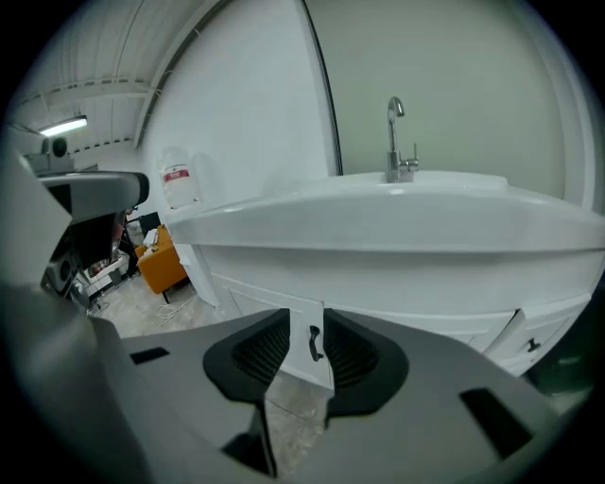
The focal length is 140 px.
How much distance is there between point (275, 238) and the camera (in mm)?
133

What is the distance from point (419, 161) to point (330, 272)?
72.8 centimetres

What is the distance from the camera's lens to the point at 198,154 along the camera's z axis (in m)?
0.891

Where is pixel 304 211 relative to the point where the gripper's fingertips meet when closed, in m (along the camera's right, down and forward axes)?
(0.007, -0.076, 0.003)

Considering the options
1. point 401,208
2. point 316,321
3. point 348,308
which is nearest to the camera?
point 401,208

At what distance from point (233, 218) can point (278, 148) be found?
0.646 meters

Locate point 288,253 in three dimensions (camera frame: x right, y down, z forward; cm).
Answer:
(-1.9, 1.6, 17.1)

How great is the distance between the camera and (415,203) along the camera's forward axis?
7.7 centimetres

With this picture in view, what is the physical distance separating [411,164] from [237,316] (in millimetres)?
702

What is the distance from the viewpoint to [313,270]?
0.165 metres

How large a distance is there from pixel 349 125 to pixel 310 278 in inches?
30.21

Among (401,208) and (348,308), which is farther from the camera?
(348,308)

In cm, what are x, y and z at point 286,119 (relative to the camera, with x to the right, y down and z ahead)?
(-8.2, -56.6, 54.9)

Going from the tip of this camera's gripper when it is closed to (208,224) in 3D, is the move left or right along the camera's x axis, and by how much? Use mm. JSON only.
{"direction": "left", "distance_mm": 124}

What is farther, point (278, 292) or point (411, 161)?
point (411, 161)

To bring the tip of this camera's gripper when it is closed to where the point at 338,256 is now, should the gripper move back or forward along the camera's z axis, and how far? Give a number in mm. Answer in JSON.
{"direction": "forward", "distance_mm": 35}

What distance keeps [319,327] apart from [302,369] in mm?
288

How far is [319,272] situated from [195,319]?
4.428 feet

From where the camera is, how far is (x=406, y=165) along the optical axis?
0.378 m

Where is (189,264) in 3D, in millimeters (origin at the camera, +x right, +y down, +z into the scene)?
(-870, 180, 905)

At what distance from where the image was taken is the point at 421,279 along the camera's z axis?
11.1cm

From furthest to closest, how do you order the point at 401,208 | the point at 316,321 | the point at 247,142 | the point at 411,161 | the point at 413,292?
the point at 247,142 > the point at 411,161 > the point at 316,321 > the point at 413,292 > the point at 401,208

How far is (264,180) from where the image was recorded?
2.396 ft

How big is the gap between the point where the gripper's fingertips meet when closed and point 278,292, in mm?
121

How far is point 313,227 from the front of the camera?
0.113 metres

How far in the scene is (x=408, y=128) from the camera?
0.463m
